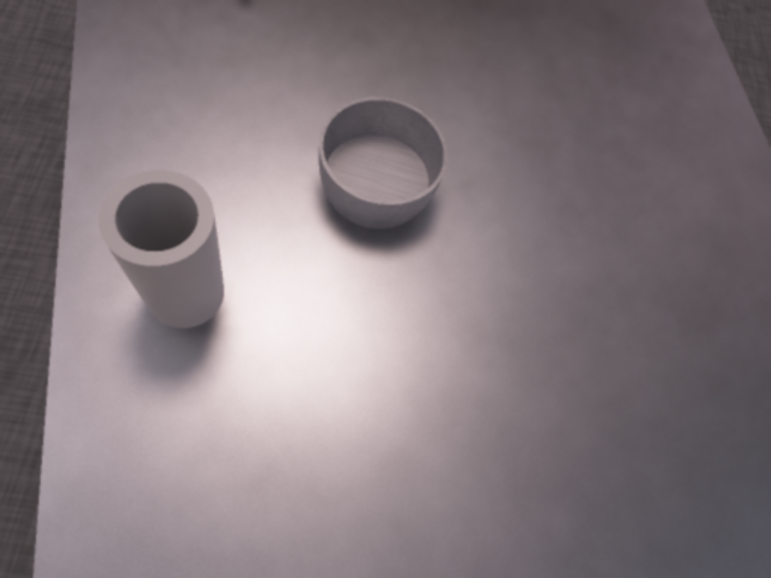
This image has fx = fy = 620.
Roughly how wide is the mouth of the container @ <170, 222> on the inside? 0.025 m.
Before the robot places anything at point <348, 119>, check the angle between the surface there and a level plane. 87 degrees.
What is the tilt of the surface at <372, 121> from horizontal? 83 degrees.
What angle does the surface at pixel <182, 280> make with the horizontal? 88 degrees.
